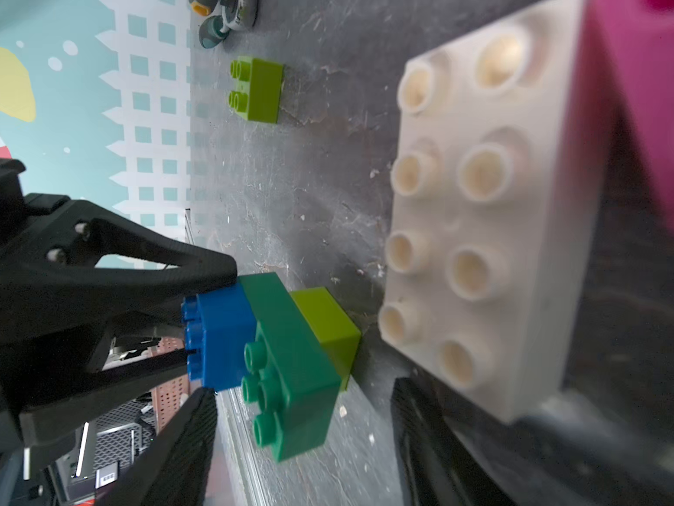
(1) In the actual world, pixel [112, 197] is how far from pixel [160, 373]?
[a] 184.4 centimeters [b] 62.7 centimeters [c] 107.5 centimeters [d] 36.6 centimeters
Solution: b
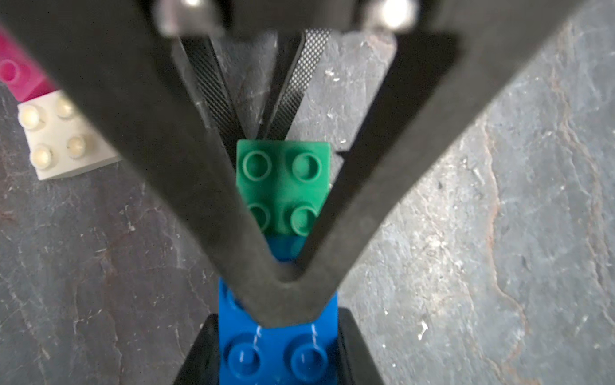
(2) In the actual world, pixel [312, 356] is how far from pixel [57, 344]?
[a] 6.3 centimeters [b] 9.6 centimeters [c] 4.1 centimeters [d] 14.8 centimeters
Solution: d
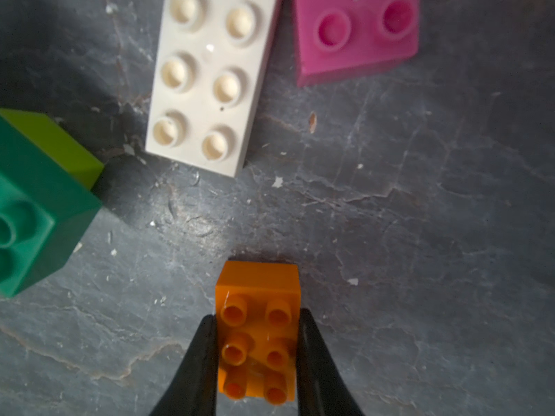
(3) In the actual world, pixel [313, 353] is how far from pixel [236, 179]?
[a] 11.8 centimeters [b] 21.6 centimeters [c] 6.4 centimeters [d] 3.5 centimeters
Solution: c
